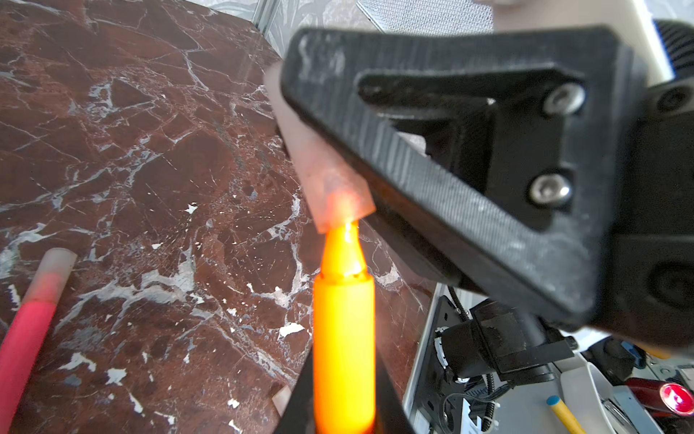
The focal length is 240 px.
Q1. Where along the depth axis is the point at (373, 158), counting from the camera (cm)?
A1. Along the camera's viewing axis, the point at (373, 158) is 5.0 centimeters out.

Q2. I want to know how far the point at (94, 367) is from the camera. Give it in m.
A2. From the viewpoint of this photo, the point at (94, 367) is 0.160 meters away.

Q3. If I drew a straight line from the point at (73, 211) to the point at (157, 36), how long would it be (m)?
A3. The real-world distance between the point at (73, 211) and the point at (157, 36) is approximately 0.308 meters.

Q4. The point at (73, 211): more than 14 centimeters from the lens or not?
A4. Yes.

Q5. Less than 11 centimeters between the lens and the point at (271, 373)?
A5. No.

